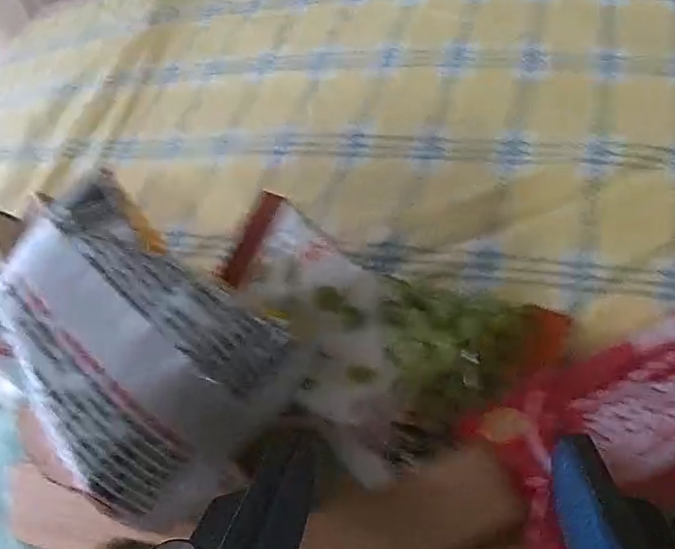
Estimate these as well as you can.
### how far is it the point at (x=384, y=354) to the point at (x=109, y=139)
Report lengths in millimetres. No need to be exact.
roughly 198 millimeters

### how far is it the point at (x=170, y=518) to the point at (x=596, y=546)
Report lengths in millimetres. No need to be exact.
roughly 94 millimeters

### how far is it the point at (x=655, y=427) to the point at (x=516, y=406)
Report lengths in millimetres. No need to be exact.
roughly 34 millimeters

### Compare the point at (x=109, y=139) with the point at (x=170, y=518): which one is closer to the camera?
the point at (x=170, y=518)

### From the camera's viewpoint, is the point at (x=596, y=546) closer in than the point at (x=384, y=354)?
yep

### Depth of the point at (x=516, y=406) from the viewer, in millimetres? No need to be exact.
roughly 135 millimeters

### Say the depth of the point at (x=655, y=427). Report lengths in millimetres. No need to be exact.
roughly 120 millimeters

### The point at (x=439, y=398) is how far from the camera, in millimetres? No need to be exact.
roughly 140 millimeters

